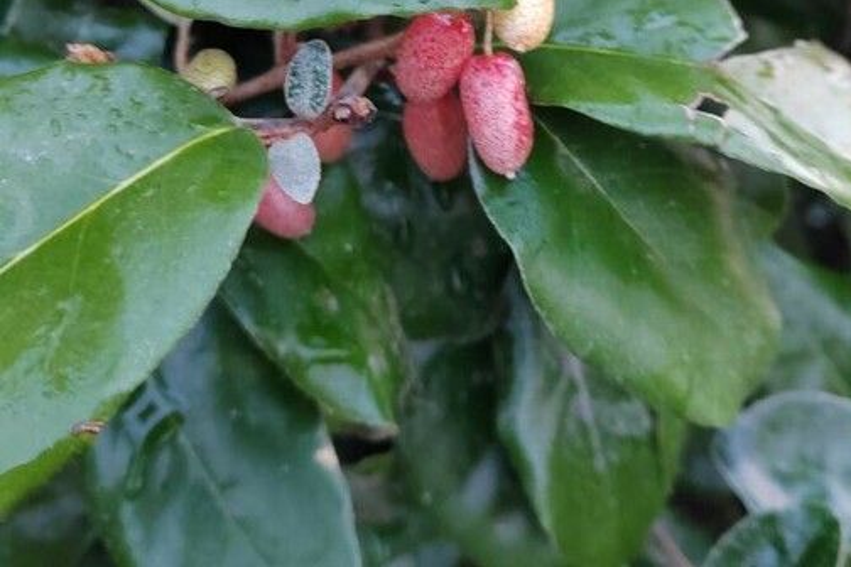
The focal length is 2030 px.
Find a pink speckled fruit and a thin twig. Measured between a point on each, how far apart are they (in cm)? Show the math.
Pink speckled fruit: at (497, 112), depth ≈ 26.3 cm
Thin twig: at (340, 63), depth ≈ 28.0 cm
Gap in the image plane ≈ 2.3 cm
Depth gap = 28.0 - 26.3 = 1.7 cm
Straight-line distance = √(gap in the image plane² + depth gap²) = √(2.3² + 1.7²) = 2.9 cm
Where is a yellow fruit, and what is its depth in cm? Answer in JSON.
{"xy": [529, 2], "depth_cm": 26.6}
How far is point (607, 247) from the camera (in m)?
0.277
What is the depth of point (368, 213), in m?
0.301
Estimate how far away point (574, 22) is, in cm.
28.9
